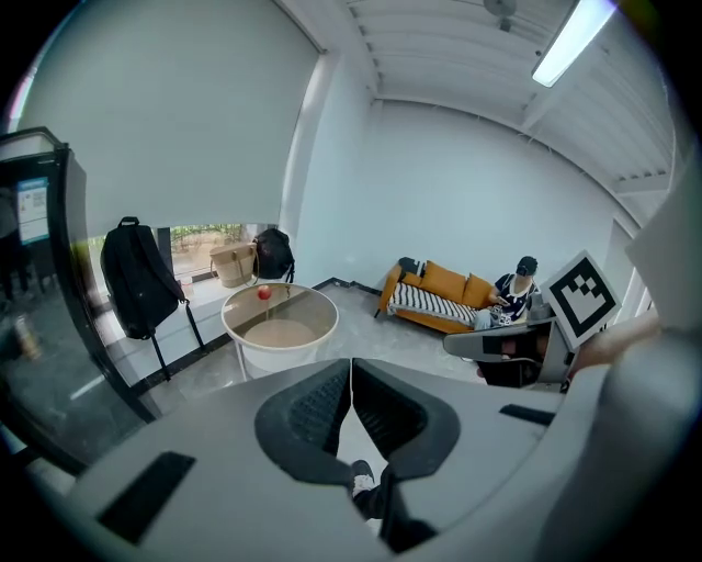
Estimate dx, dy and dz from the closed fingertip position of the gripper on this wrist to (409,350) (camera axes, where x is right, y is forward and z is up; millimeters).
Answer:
(557, 1303, -612)

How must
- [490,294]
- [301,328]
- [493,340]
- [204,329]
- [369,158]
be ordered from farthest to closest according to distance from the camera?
[369,158]
[490,294]
[204,329]
[301,328]
[493,340]

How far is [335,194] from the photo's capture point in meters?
1.722

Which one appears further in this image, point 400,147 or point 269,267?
point 400,147

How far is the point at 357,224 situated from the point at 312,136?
126.1cm

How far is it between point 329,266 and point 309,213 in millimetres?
896

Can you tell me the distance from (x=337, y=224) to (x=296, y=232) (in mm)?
737

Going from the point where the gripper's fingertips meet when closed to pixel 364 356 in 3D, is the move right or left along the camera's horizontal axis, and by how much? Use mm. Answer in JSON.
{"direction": "right", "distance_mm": 122}

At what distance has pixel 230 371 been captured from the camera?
831 mm

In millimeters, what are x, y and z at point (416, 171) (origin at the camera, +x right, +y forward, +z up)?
(852, 1796, 1343)

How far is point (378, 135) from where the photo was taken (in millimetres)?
1794

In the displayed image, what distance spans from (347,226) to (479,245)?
1.777 meters

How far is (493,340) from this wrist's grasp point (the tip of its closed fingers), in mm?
134

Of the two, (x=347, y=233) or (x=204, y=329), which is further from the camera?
(x=347, y=233)

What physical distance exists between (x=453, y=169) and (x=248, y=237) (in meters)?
2.376

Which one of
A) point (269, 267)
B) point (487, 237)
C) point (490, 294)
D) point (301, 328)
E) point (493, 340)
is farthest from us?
point (487, 237)

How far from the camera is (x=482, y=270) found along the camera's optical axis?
1.817 m

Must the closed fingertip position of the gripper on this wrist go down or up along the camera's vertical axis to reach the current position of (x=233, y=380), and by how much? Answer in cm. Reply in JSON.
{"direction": "down", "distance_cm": 55.4}

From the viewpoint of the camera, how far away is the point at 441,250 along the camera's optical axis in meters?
1.951

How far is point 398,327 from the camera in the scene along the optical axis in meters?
1.743

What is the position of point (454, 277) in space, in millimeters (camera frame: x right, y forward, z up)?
(1279, 1807, 18)

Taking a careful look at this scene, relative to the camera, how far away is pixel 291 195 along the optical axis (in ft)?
4.318

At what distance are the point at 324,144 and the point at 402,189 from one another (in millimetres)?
1126

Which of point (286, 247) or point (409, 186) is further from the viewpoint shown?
point (409, 186)

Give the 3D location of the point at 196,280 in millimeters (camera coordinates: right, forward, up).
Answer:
(-1050, 920, -13)

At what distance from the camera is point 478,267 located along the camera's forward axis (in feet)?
5.987

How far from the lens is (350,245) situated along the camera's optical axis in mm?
2335
